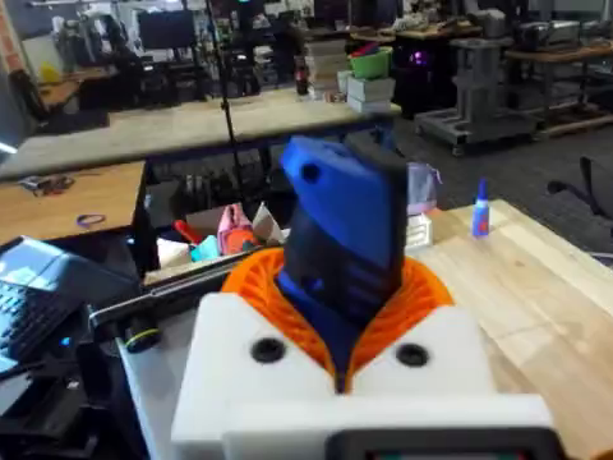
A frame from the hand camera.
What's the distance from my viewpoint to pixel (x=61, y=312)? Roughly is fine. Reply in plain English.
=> Depth: 0.7 m.
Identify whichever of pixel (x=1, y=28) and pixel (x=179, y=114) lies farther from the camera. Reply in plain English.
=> Pixel (x=1, y=28) is further away.
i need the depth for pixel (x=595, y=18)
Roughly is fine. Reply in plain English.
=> It's about 4.0 m away.
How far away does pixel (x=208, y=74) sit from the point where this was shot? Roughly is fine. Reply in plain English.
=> 3.3 m from the camera.
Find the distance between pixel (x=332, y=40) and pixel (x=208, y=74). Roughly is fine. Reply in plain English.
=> It comes to 1.3 m.
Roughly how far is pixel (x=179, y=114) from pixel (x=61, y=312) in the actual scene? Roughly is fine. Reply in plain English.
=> Straight line: 1.7 m.
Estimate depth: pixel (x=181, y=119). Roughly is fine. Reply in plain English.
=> 2.2 m or so.
